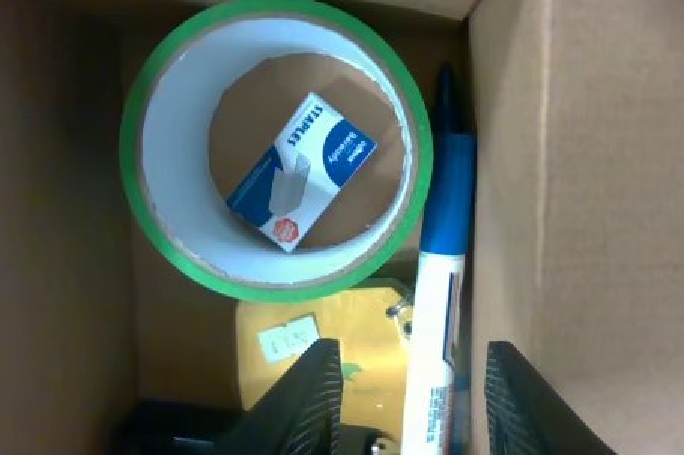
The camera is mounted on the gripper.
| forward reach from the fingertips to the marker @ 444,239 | 6.1 centimeters |
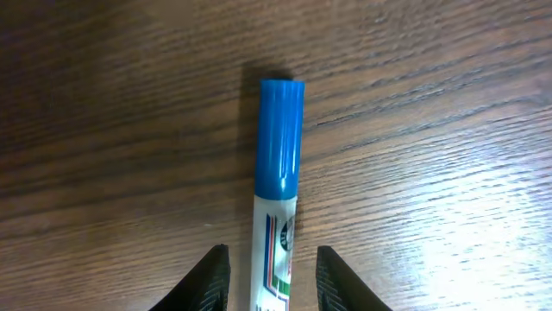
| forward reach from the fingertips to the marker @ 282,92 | 1.5 centimeters |
